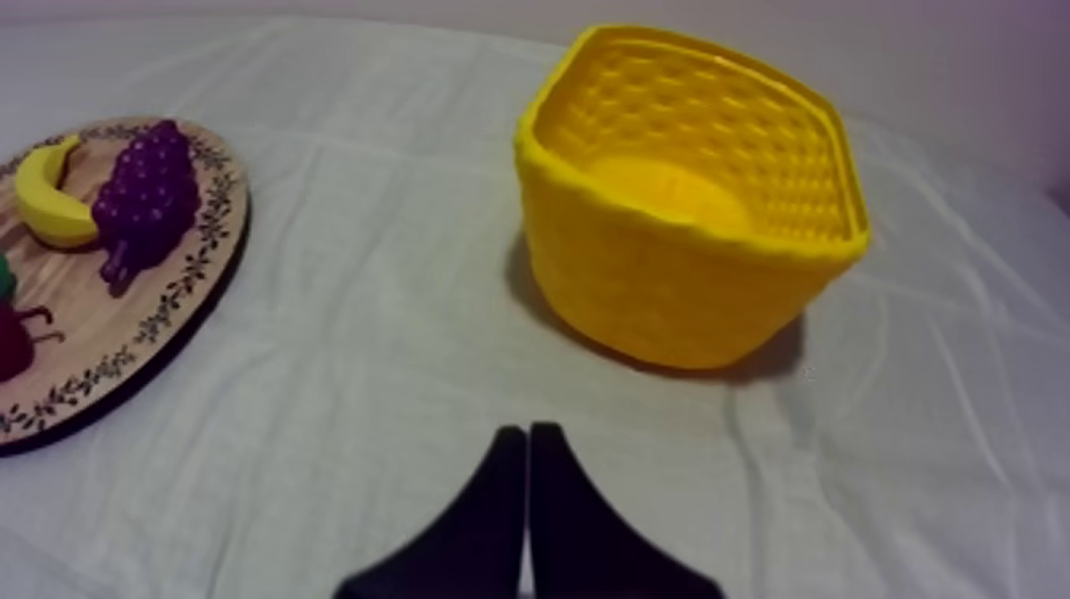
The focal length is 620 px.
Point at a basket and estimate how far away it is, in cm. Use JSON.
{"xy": [696, 225], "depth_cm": 24.5}
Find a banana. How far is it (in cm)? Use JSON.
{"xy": [58, 217], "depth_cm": 29.5}
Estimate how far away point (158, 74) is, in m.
0.47
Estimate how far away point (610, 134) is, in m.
0.44
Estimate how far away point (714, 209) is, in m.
0.43
